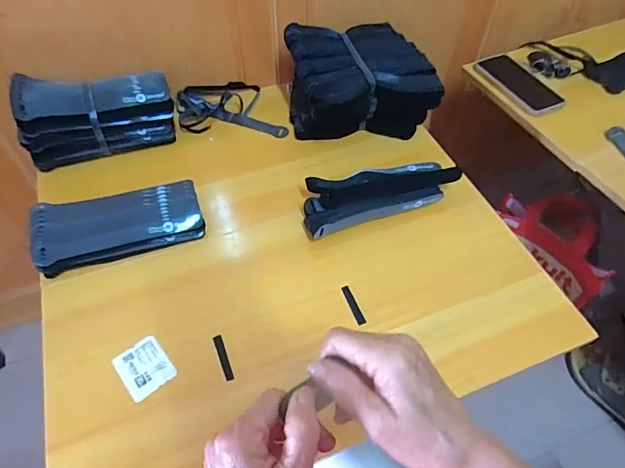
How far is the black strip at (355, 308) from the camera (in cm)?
52.2
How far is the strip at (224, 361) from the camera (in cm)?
47.9
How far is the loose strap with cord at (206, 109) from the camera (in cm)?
70.8
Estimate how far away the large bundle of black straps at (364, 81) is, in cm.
69.3
